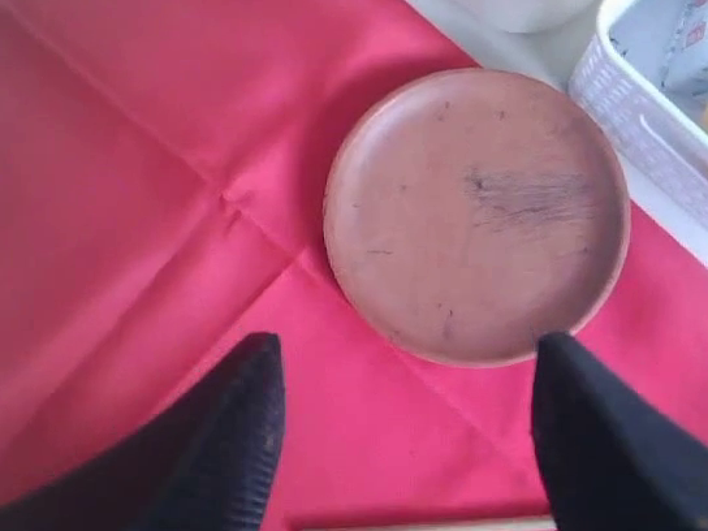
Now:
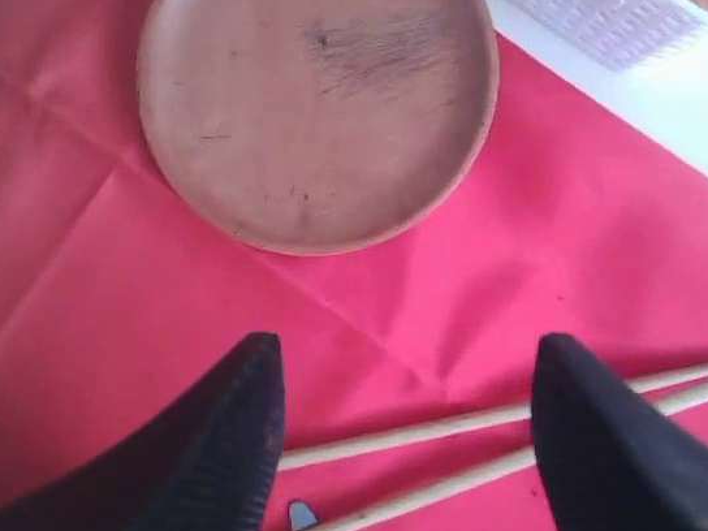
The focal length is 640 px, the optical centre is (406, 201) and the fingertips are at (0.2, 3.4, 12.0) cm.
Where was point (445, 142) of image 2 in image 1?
[575, 285]
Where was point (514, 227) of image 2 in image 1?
[626, 360]
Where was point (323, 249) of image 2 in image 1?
[462, 362]
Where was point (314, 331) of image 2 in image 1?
[441, 427]
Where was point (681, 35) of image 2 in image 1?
out of view
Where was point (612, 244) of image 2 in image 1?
[705, 388]
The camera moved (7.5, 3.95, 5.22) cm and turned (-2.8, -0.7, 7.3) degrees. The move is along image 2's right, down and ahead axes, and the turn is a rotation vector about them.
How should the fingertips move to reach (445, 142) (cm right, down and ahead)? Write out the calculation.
Same point in image 1: (575, 285)
Lens distortion: small
Corrected for the turn = (575, 285) rotated by (2.8, 0.7, -7.3) degrees = (590, 231)
Parallax in x = 590 - 445 = 145 px
Pixels from centre = 590 - 406 = 184 px
Depth = (focal length × move right - pixels from centre × move ahead) / parallax = (640 × 7.5 - 184 × 5.22) / 145 = (4800 - 960.48) / 145 = 3839.52 / 145 = 26.5 cm
Right of the camera = (x - centre x) × depth / focal length = (445 - 406) × 26.5 / 640 = 1.6 cm
Down from the camera = (y - centre y) × depth / focal length = (142 - 201) × 26.5 / 640 = -2.4 cm
Offset = (right, down, depth) - fingertips = (1.6, -2.4, 26.5) - (0.2, 3.4, 12.0) = (1.4, -5.8, 14.5) cm
Would the fingertips close on that exact spot? no
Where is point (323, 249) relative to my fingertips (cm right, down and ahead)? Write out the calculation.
Same point in image 1: (462, 362)
Lens distortion: small
Corrected for the turn = (462, 362) rotated by (2.8, 0.7, -7.3) degrees = (487, 321)
Parallax in x = 487 - 323 = 164 px
Pixels from centre = 487 - 406 = 81 px
Depth = (focal length × move right - pixels from centre × move ahead) / parallax = (640 × 7.5 - 81 × 5.22) / 164 = (4800 - 422.82) / 164 = 4377.18 / 164 = 26.7 cm
Right of the camera = (x - centre x) × depth / focal length = (323 - 406) × 26.7 / 640 = -3.5 cm
Down from the camera = (y - centre y) × depth / focal length = (249 - 201) × 26.7 / 640 = 2.0 cm
Offset = (right, down, depth) - fingertips = (-3.5, 2.0, 26.7) - (0.2, 3.4, 12.0) = (-3.7, -1.4, 14.7) cm
Would the fingertips close on that exact spot? no
